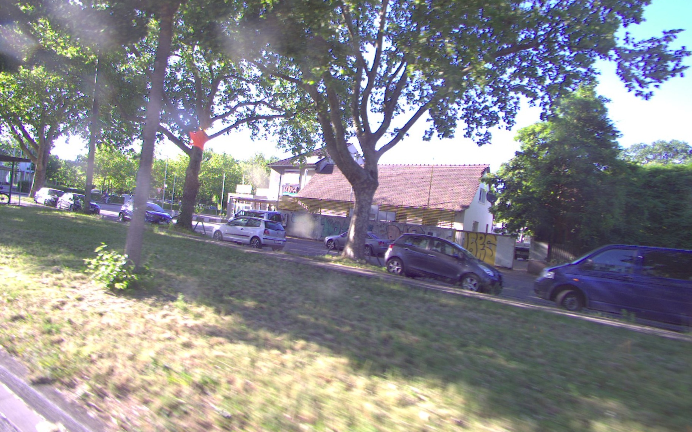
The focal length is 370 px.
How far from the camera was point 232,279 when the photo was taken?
750 centimetres

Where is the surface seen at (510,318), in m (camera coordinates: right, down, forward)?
(2.79, 1.67, 6.27)

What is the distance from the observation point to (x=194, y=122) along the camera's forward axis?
21.5 m

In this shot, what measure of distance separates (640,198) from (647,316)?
43.4 ft

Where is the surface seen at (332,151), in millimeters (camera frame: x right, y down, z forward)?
(-491, -2315, 14081)

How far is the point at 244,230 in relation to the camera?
1707cm

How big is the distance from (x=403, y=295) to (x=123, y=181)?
79756 mm

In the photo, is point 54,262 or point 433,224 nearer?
point 54,262

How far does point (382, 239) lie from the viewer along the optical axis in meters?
23.1

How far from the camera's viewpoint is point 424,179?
96.1ft

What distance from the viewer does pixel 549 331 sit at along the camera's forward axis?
5707 mm

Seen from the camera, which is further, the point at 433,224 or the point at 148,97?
the point at 433,224

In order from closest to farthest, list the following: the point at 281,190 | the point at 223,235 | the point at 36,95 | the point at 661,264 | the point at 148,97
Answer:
the point at 148,97 → the point at 661,264 → the point at 223,235 → the point at 36,95 → the point at 281,190

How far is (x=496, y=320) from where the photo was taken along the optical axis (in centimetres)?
611

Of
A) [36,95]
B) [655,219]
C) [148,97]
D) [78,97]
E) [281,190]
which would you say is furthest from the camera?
[281,190]

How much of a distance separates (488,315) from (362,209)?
776 cm

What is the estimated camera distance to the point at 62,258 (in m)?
7.47

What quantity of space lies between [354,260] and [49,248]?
8590 mm

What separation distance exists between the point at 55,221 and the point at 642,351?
19327 mm

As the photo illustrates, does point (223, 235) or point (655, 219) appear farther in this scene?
point (655, 219)

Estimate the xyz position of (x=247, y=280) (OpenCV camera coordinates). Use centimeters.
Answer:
(-203, 127, 767)

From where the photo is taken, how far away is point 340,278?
8.87 meters

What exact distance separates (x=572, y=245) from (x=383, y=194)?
14347mm
